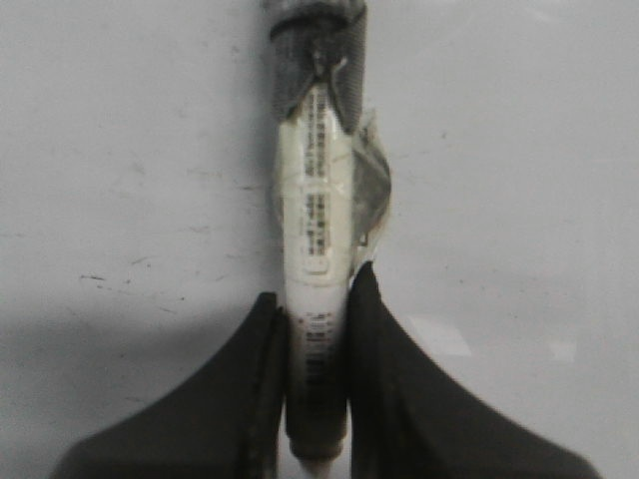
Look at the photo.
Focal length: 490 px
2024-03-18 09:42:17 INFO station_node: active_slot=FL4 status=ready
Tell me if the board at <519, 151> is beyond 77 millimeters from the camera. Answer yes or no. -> Yes
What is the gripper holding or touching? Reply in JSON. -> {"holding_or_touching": "a pen-like object"}
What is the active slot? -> The active slot is FL4.
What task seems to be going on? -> The robot seems to be handling a marker-like object over a flat surface.
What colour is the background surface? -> Whitish grey with dark scuffs
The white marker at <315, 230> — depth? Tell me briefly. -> The distance between the lens and the white marker at <315, 230> is 101 millimeters.
